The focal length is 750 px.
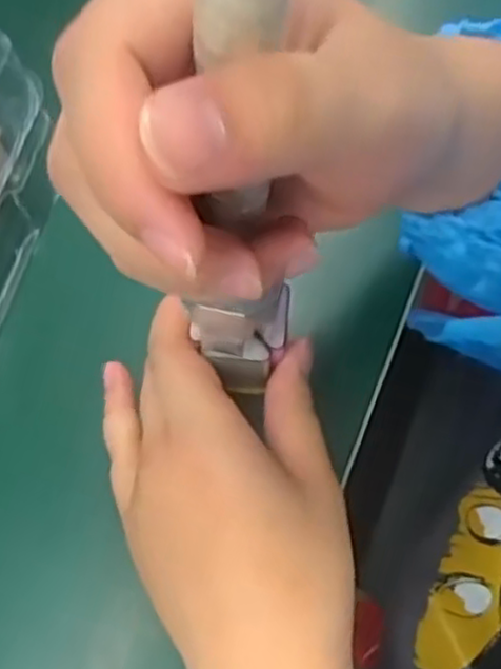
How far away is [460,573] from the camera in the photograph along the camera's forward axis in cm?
33.9

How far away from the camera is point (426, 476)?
53.1 cm

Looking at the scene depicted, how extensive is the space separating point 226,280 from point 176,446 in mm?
85

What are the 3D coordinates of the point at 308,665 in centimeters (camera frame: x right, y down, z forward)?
(1.8, 10.0, 21.2)

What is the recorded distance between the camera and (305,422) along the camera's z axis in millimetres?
258

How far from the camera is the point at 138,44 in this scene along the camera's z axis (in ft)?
0.478

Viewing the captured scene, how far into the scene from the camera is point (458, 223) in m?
0.255

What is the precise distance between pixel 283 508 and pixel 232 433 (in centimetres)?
2.9

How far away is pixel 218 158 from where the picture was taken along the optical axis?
13.7 centimetres

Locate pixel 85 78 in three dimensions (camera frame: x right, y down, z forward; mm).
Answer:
(-30, -45, 144)

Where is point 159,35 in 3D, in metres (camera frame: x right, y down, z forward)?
(-0.017, -0.053, 0.147)

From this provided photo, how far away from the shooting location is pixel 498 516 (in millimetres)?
348

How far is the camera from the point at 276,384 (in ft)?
0.853

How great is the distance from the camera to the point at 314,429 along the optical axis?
26.0 cm
